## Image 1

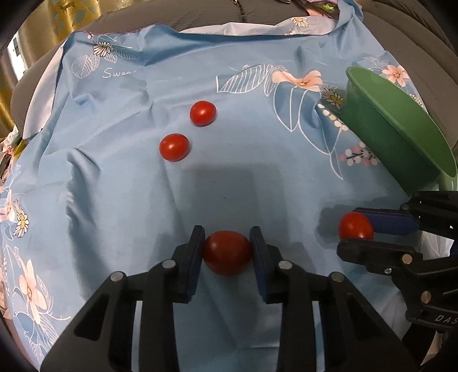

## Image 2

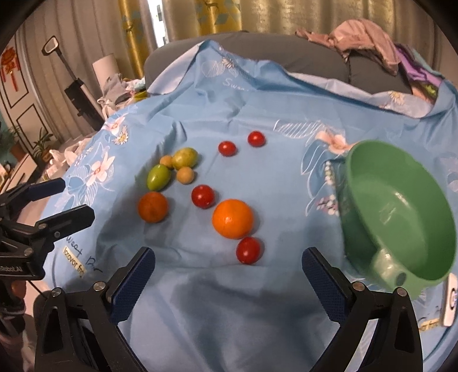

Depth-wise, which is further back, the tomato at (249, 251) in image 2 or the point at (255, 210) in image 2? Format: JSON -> {"answer": "point at (255, 210) in image 2"}
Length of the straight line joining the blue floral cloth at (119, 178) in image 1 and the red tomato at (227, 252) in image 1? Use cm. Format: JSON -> {"answer_cm": 13.5}
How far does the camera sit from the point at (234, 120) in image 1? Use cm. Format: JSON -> {"answer_cm": 19.4}
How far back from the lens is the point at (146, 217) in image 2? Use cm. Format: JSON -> {"answer_cm": 20.9}
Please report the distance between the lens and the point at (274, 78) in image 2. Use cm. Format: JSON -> {"answer_cm": 46.5}
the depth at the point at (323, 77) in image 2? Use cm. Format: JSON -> {"answer_cm": 43.6}
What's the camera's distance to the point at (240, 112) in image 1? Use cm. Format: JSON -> {"answer_cm": 19.9}
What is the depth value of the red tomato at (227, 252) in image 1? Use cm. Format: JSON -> {"answer_cm": 9.7}
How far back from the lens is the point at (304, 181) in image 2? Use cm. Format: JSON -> {"answer_cm": 24.8}
